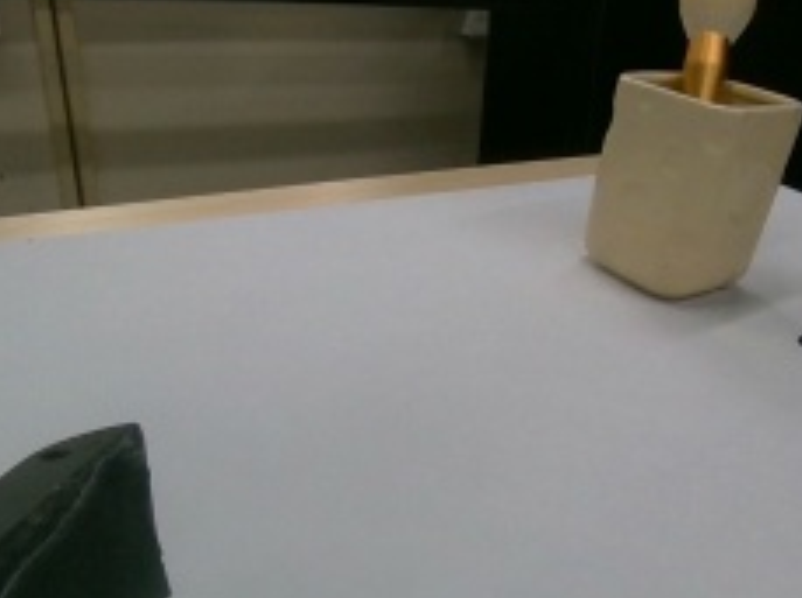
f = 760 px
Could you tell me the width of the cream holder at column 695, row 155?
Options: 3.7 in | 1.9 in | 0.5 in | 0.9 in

3.7 in

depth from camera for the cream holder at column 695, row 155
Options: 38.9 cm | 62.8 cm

38.9 cm

